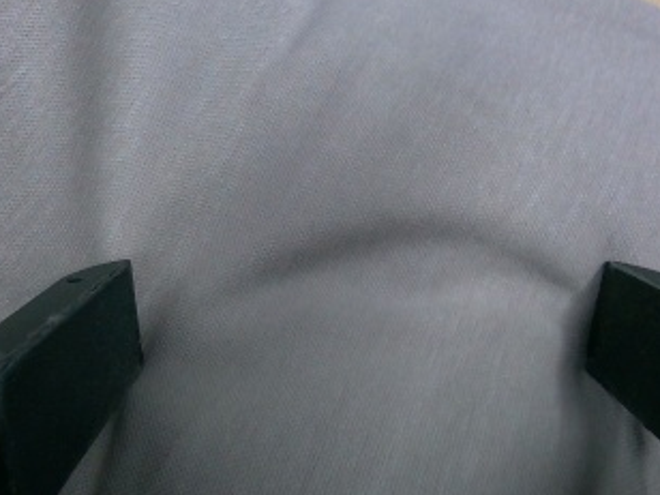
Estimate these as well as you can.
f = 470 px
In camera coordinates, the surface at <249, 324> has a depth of 0.095 m.
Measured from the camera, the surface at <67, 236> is 0.099 m away.
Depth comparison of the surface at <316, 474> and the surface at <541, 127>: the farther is the surface at <541, 127>.
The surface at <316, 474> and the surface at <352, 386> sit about 0.017 m from each other.
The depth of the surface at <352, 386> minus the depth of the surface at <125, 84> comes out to -0.026 m.
